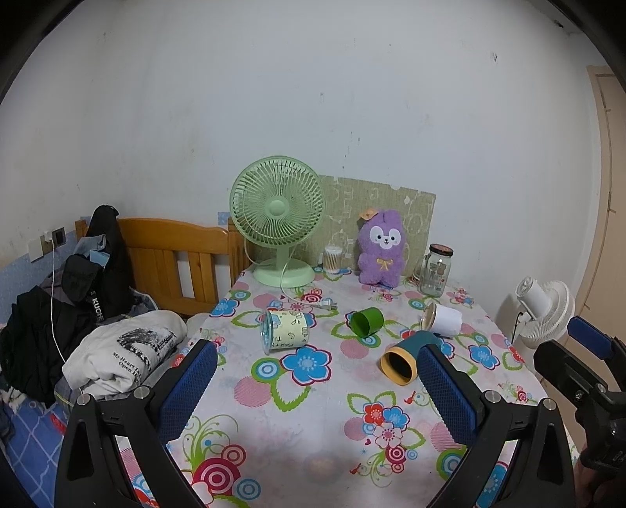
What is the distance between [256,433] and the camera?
247 millimetres

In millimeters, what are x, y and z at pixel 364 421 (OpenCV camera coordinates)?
(67, 202, 276)

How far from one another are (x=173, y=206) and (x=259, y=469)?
81.4 centimetres

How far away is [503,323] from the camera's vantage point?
0.82 metres

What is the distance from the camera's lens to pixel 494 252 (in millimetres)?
711

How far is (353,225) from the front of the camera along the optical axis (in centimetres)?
72.2

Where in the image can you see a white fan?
(545,308)

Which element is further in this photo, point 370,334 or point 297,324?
point 370,334

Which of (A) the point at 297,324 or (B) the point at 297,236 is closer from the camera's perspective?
(A) the point at 297,324

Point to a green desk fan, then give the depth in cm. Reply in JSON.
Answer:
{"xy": [278, 219], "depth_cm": 50.7}

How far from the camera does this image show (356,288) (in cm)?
64.6

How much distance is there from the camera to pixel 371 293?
0.63 metres

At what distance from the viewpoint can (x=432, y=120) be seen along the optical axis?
56.8 cm

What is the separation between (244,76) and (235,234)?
526mm

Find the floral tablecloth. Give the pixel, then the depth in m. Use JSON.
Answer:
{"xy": [313, 422], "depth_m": 0.272}

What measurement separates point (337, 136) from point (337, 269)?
406 millimetres

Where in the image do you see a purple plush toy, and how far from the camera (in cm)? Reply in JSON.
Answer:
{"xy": [381, 248], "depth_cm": 64.3}

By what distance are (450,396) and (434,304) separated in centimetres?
43.1

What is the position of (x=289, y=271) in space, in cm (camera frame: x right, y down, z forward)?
(-6.9, -0.2, 66.2)

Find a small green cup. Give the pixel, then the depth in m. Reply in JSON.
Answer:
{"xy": [367, 321], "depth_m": 0.474}

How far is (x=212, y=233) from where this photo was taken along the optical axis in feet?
2.33

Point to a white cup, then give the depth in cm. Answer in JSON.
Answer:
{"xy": [442, 318], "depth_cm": 43.2}

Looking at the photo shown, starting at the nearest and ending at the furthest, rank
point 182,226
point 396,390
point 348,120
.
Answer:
point 396,390 → point 348,120 → point 182,226
